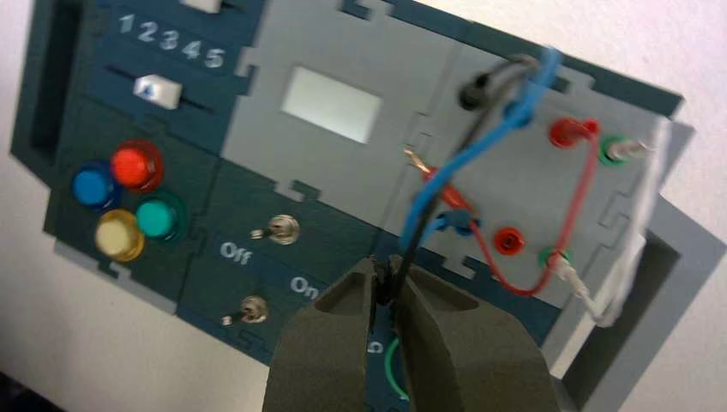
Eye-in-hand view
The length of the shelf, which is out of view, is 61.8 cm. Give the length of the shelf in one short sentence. The shelf is 61.8 cm long.
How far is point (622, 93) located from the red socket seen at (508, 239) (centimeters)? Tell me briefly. Approximately 8.2 cm.
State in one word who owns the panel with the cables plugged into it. Unknown
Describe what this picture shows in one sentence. A dark gripper is held over a grey and dark blue-green task board with coloured buttons, toggle switches, a slider, a blank display and several coloured cables, on a pale surface.
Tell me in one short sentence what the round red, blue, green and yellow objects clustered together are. They look like coloured push buttons.
